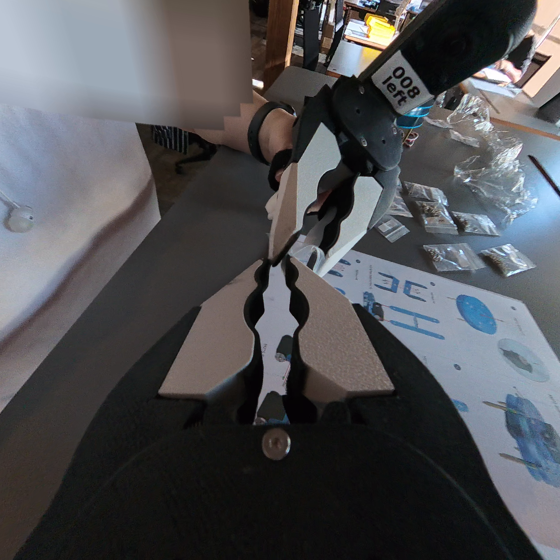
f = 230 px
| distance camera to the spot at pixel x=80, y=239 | 20.6 cm |
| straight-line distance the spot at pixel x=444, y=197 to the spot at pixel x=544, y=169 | 33.7 cm |
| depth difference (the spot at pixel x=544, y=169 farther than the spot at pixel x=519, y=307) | 22.9 cm |
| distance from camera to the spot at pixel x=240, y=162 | 33.1 cm |
